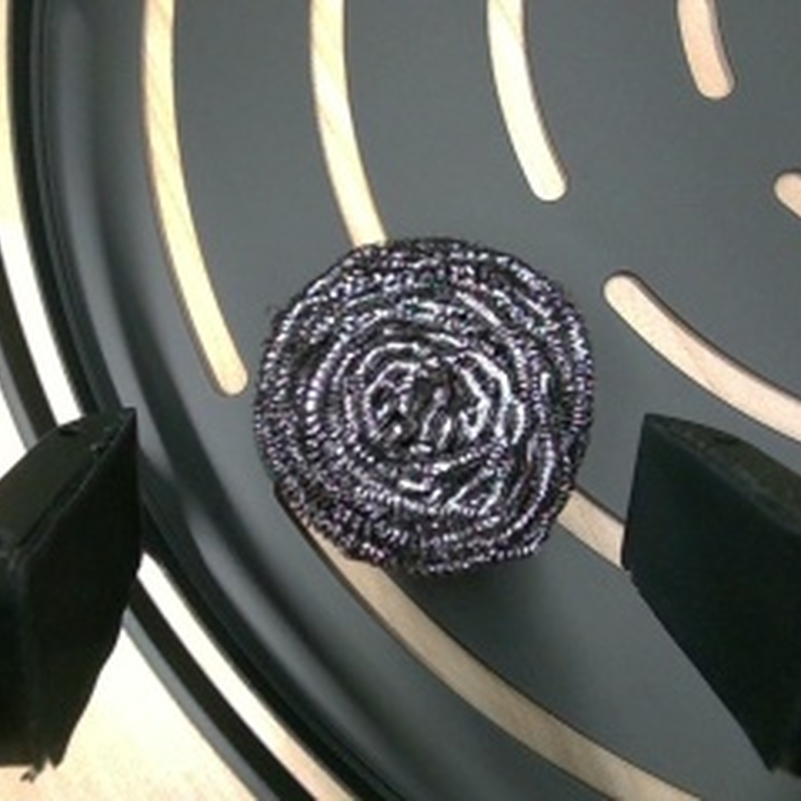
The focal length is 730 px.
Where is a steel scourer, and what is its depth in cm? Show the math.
Location: (422, 428)
Opposite edges: (262, 368), (585, 440)
Size in pixels = √((585 - 262)² + (440 - 368)²) = 331 px
Real size ≈ 5.4 cm
Distance from the camera = focal length × real size / size in pixels = 730 × 5.4 / 331 = 11.9 cm
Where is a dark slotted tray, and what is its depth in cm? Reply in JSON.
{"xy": [775, 101], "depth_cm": 15.2}
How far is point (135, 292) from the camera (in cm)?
16.4
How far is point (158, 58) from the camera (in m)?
0.170
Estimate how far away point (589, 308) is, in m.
0.153
